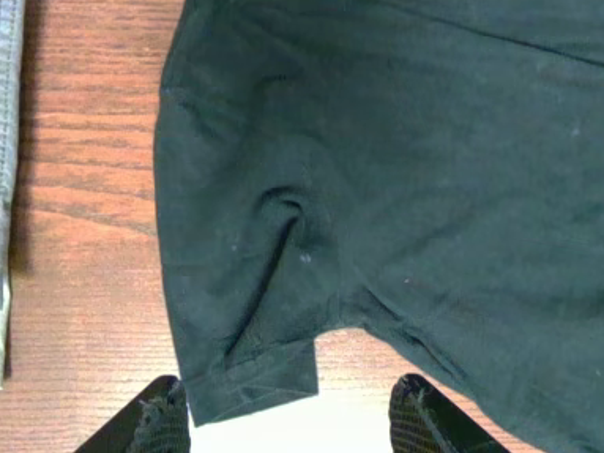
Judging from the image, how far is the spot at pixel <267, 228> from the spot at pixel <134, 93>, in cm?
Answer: 10.5 cm or so.
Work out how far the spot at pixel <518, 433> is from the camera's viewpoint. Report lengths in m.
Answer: The depth is 0.286 m.
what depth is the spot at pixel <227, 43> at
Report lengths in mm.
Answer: That's 287 mm.
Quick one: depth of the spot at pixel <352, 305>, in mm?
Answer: I'd estimate 283 mm.
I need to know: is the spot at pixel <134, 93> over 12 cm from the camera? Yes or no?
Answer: yes
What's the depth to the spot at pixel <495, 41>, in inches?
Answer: It's 11.8 in away.
